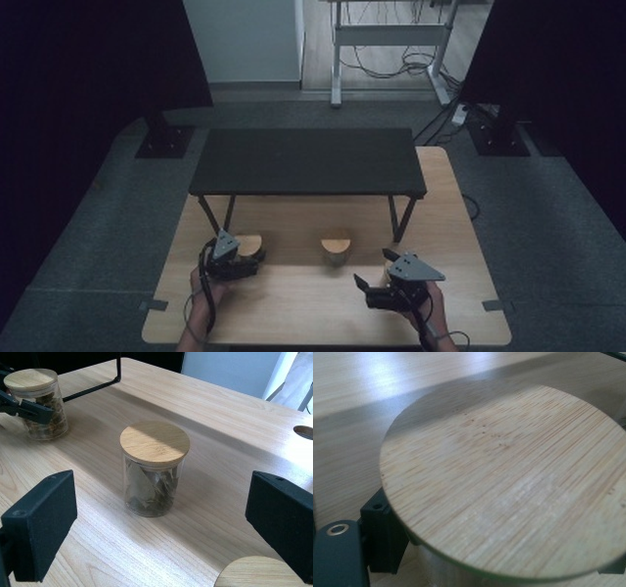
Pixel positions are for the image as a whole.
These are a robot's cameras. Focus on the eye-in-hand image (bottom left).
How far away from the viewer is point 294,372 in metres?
2.584

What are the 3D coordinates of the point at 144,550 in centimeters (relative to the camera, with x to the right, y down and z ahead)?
(-1.3, 8.1, 21.2)

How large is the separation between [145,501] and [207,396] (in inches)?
13.82

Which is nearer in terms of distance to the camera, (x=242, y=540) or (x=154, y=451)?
(x=154, y=451)

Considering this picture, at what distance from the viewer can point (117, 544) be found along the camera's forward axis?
21.4 centimetres

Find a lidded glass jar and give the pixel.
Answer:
(57, 416)

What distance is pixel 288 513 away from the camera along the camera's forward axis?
0.076 m

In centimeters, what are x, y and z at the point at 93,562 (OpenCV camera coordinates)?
(-6.0, 8.9, 19.8)

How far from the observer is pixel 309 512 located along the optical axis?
0.069 meters

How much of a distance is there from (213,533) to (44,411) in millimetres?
255

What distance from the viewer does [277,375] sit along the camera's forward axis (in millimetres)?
1696

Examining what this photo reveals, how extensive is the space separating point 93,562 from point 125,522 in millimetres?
53

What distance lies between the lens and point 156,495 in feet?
0.715

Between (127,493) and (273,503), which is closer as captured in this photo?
(273,503)

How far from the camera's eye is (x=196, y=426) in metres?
0.389

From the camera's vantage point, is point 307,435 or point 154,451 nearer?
point 154,451

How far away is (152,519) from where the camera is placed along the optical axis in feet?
0.783

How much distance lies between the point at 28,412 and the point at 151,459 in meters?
0.191
